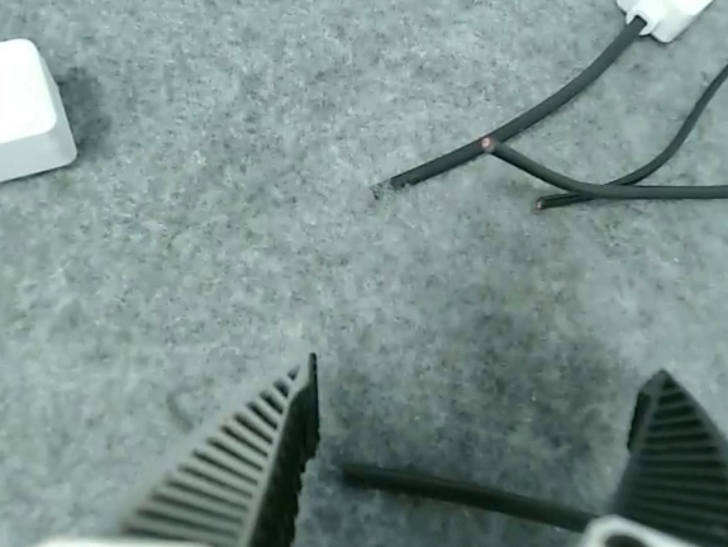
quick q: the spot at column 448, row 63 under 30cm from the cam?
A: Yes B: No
A
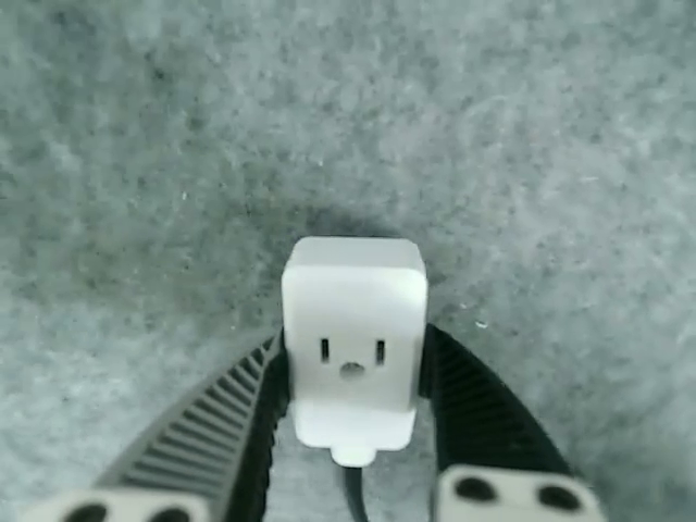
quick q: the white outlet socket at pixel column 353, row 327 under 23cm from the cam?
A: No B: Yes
B
